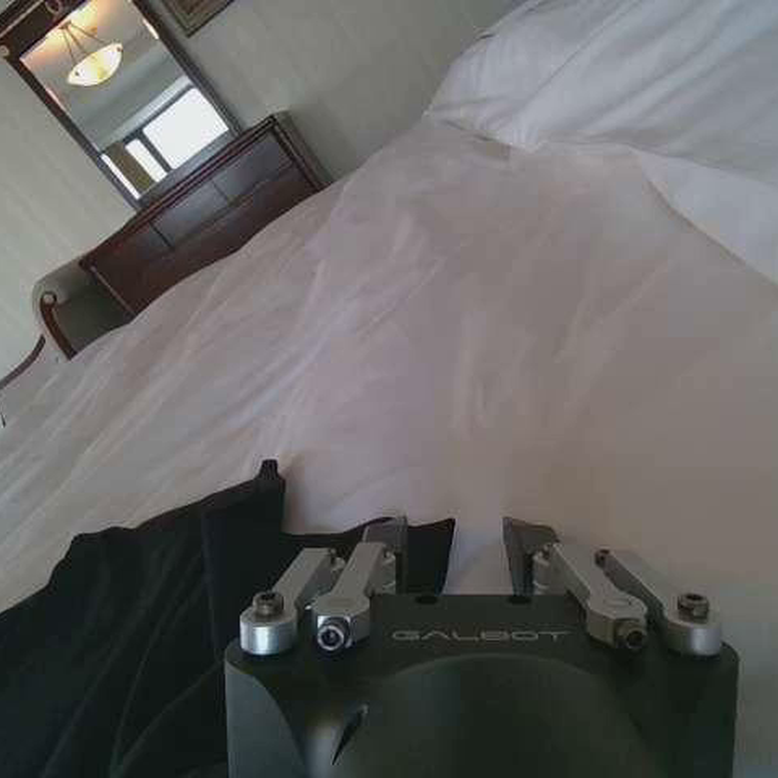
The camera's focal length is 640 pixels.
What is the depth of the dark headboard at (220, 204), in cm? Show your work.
Physical size ≈ 111.6 cm
Edges: (106, 287), (303, 145)
Size in the image = √((303 − 106)² + (287 − 145)²) = 243 px
Depth = focal length × physical size ÷ size in the image = 640 × 111.6 ÷ 243 = 293.9 cm
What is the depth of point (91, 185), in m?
3.106
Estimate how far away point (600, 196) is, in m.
0.380
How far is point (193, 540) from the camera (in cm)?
33.6
